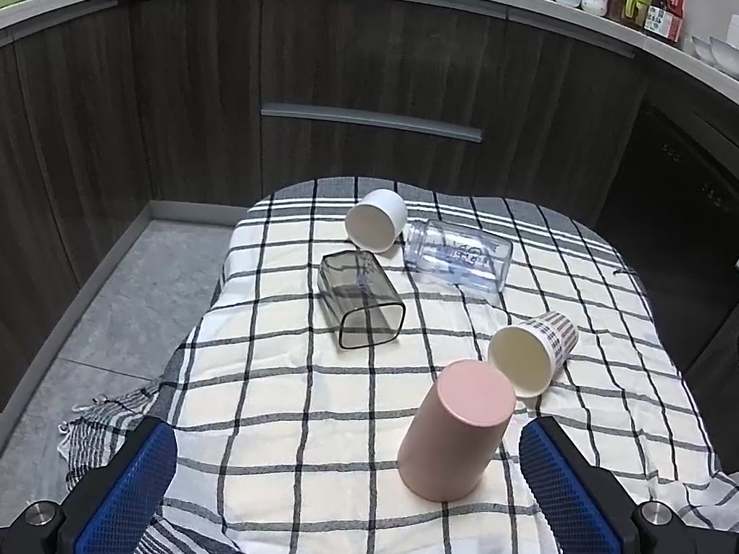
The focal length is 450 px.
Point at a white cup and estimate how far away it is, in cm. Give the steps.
Position in the image: (374, 223)
Opposite edges: (359, 202), (396, 239)
Size in the image = √((396 - 359)² + (239 - 202)²) = 52 px
Actual size ≈ 6.4 cm
Distance from the camera = focal length × actual size / size in the image = 450 × 6.4 / 52 = 55.4 cm
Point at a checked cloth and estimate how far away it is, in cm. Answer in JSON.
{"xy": [286, 543], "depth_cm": 29.7}
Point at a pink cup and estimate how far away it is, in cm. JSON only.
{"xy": [455, 432], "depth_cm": 27.9}
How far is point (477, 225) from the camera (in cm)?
64.0
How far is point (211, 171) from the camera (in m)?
1.257
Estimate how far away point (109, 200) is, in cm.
109.5
